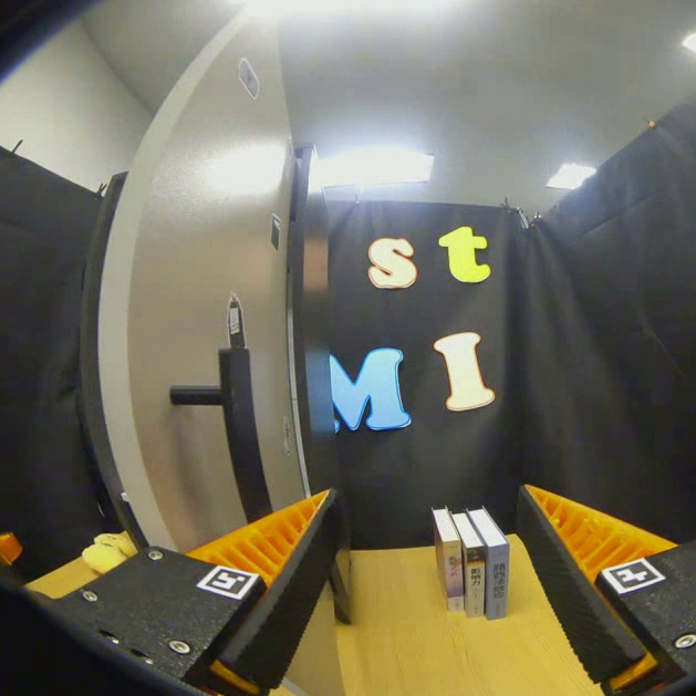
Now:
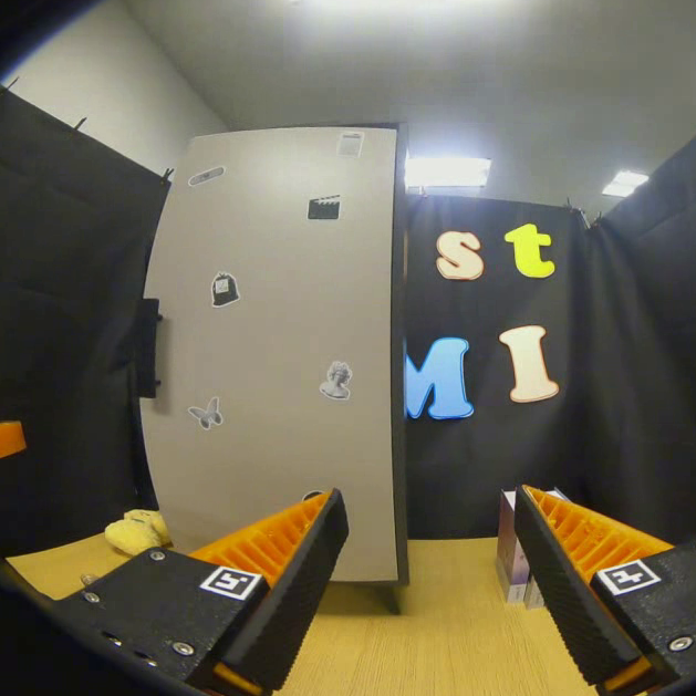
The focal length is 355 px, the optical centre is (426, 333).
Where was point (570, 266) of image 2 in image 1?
[506, 269]
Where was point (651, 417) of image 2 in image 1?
[588, 422]
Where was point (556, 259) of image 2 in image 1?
[491, 262]
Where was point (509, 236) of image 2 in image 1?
[443, 240]
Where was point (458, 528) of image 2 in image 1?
[399, 537]
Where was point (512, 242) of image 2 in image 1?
[447, 247]
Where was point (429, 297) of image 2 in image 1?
[361, 307]
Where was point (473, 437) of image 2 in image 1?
[410, 447]
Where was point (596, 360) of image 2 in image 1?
[532, 365]
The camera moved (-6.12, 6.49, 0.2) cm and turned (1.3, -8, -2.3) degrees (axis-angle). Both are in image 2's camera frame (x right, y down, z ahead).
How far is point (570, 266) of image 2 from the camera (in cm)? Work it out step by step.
Match in image 1: (506, 269)
Lens distortion: too large to triangulate
Estimated depth: about 133.1 cm
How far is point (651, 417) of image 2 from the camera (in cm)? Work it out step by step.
Match in image 1: (588, 422)
Lens distortion: too large to triangulate
Estimated depth: about 88.0 cm
